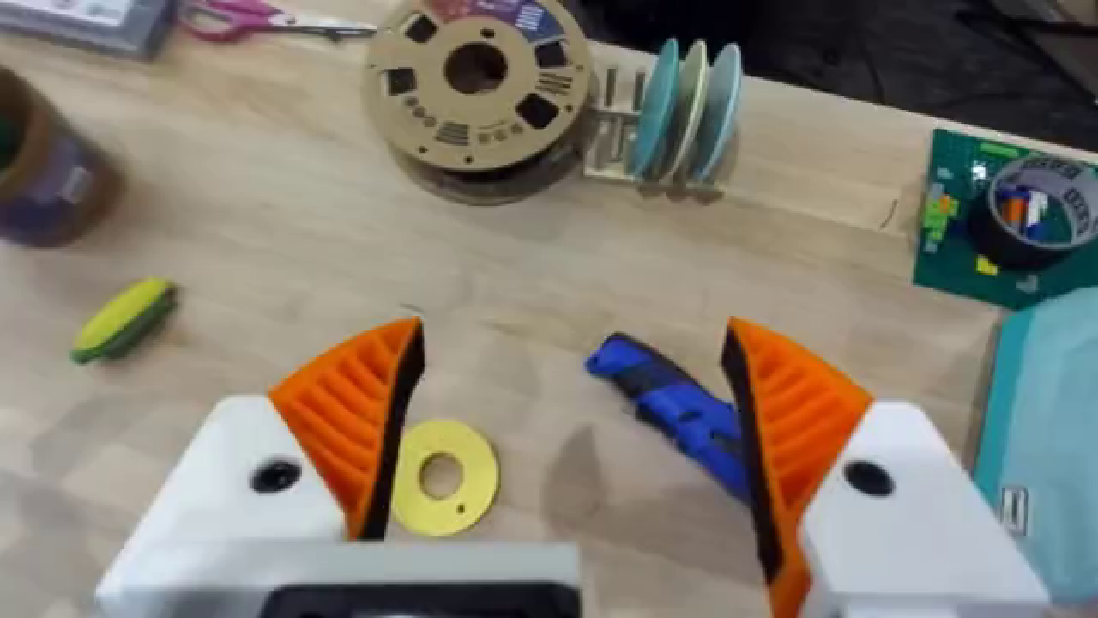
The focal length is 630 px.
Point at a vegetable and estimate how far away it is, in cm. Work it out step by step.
Location: (126, 321)
Opposite edges: (107, 302), (139, 340)
Span in pixels = √((139 - 107)² + (340 - 302)²) = 50 px
Physical span ≈ 4.0 cm
Depth = focal length · physical span / span in pixels = 630 · 4.0 / 50 = 50.4 cm
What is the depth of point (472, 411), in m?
0.522
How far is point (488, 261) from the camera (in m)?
0.562
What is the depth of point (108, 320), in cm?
52.2
